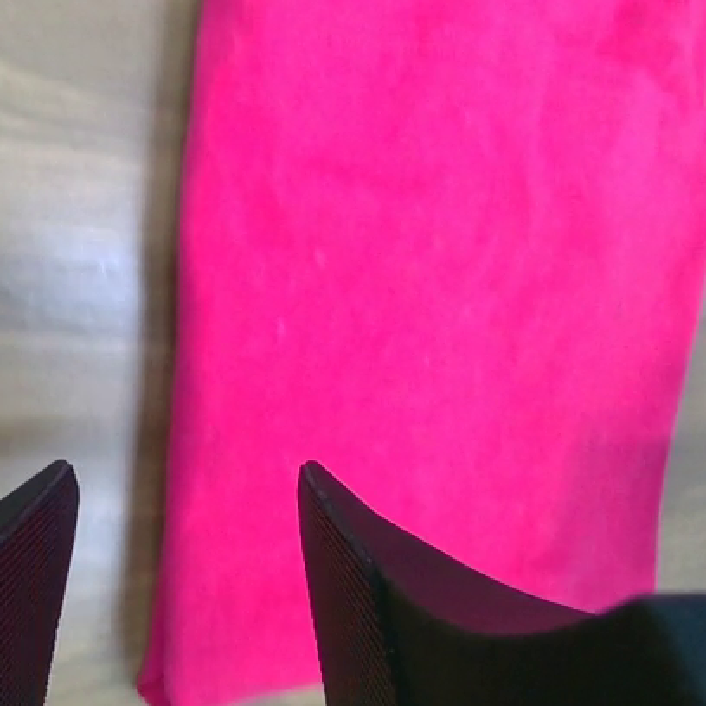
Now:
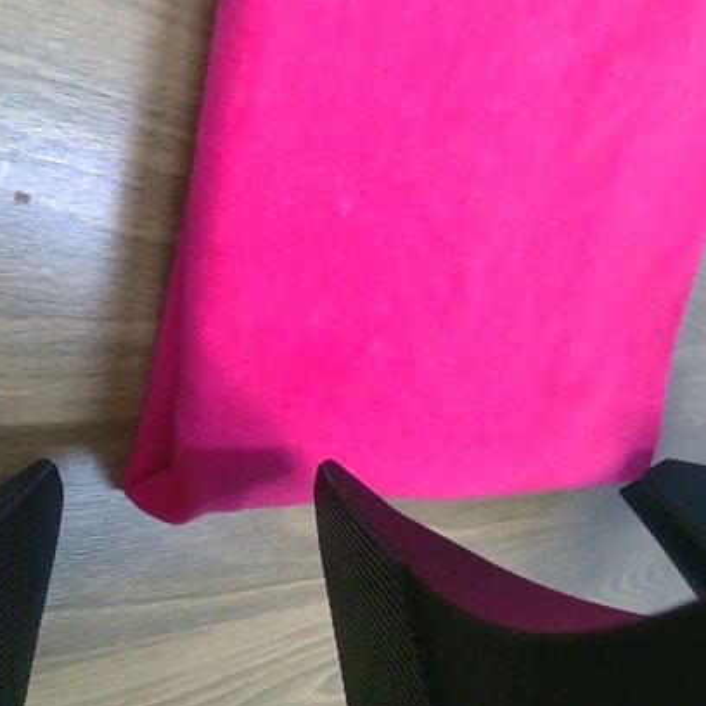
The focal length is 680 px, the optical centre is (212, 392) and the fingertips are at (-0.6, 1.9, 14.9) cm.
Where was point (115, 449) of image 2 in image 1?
[133, 664]
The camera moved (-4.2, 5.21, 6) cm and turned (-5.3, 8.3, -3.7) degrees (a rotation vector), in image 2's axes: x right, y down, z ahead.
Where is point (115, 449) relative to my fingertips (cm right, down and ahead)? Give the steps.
Match in image 1: (133, 664)
Lens distortion: small
Without the rotation = (133, 664) rotated by (5.3, -8.3, 3.7) degrees = (19, 591)
Shift in y = 591 − 449 = 142 px
Pixels from centre = 591 − 392 = 199 px
Depth = (focal length × move down − pixels from centre × move ahead) ÷ shift = (680 × 5.21 − 199 × 6) ÷ 142 = (3542.8 − 1194) ÷ 142 = 2348.8 ÷ 142 = 16.5 cm
Right of the camera = (x − centre x) × depth ÷ focal length = (115 − 212) × 16.5 ÷ 680 = -2.4 cm
Down from the camera = (y − centre y) × depth ÷ focal length = (449 − 392) × 16.5 ÷ 680 = 1.4 cm
From the fingertips = (right, down, depth) − fingertips = (-2.4, 1.4, 16.5) − (-0.6, 1.9, 14.9) = (-1.8, -0.5, 1.6) cm
Would closing now pinch that exact spot? maybe
